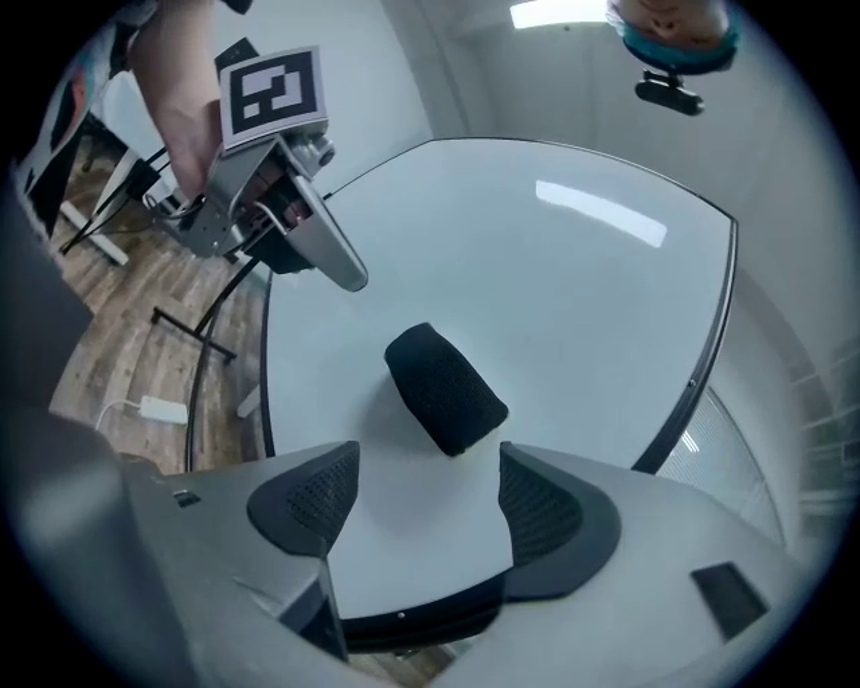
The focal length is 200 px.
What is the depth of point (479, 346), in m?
0.18
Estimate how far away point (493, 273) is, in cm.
21.4
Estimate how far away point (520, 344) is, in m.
0.17
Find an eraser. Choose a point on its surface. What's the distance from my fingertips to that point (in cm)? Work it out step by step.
Where the fingertips would meet: pixel (418, 437), depth: about 10.7 cm
Eraser: pixel (446, 390), depth: about 13.6 cm
Forward = object depth - fingertip depth = 13.6 - 10.7 = 2.9 cm
Right of the fingertips: about 1.8 cm
Down from the fingertips: about -2.0 cm
Straight-line distance = sqrt(forward^2 + right^2 + down^2) = sqrt(2.9^2 + 1.8^2 + (-2.0)^2) = 4.0 cm
